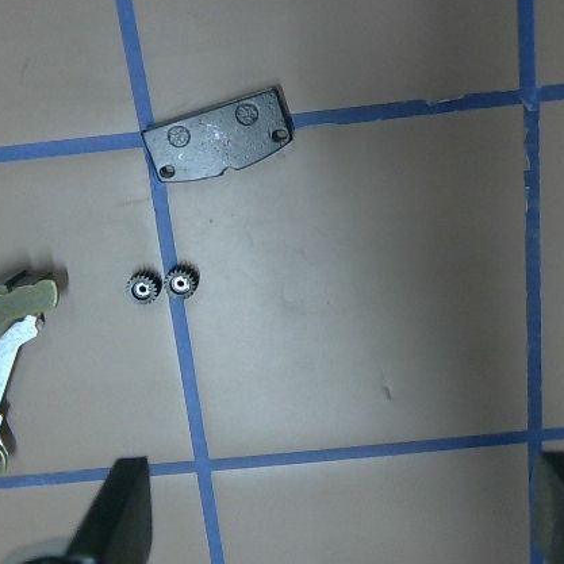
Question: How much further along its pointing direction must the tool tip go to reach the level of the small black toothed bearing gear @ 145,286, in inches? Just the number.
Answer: 10.2

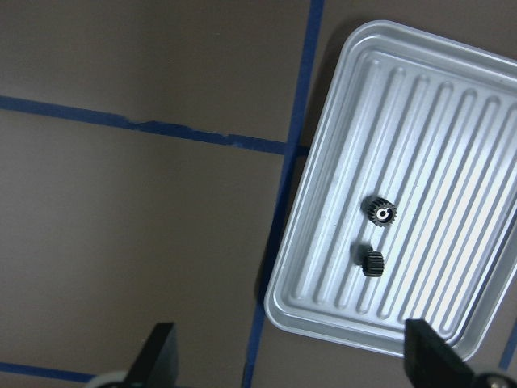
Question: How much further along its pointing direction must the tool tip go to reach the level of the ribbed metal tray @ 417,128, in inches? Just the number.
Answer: 5.8

